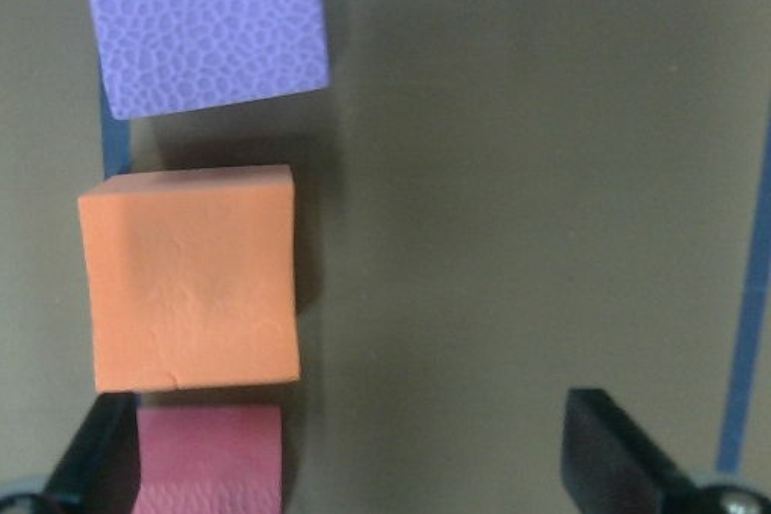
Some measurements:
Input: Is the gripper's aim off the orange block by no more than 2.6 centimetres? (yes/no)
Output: No
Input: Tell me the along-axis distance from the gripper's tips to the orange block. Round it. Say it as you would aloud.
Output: Five centimetres
